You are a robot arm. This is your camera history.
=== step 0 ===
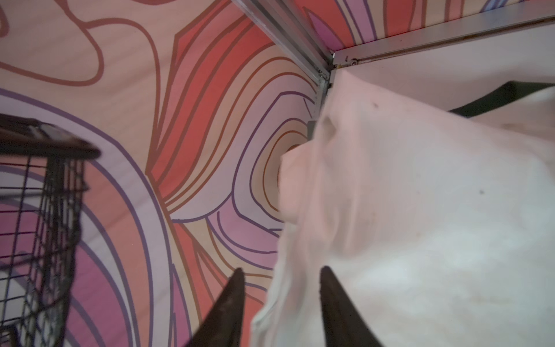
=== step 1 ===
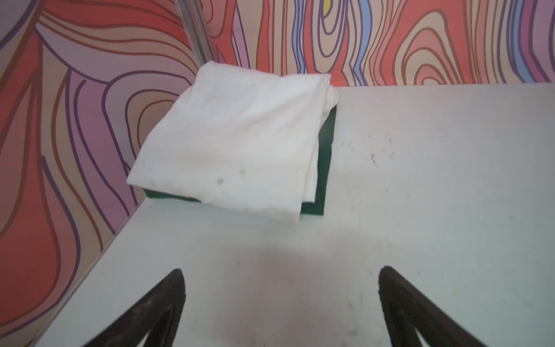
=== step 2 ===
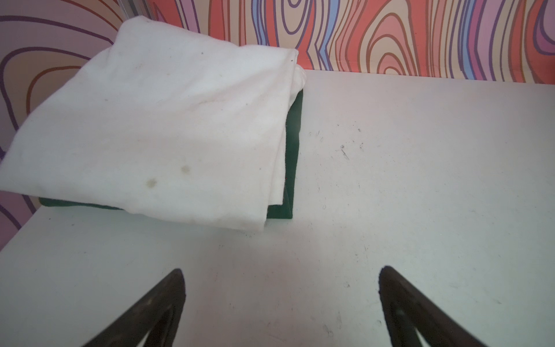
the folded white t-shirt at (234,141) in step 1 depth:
23 cm
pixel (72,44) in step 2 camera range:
26 cm
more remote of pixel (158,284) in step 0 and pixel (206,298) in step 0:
Pixel (206,298) in step 0
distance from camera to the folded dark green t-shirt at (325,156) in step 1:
27 cm
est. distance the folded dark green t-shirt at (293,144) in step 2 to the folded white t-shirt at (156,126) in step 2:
14 cm
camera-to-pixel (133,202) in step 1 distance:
32 cm
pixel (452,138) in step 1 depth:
28 cm
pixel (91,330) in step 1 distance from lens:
18 cm
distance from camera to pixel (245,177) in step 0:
27 cm
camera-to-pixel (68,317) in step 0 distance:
16 cm
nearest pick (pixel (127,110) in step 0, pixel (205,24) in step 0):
Pixel (127,110) in step 0
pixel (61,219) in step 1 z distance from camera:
23 cm
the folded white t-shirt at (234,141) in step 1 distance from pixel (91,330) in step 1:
21 cm
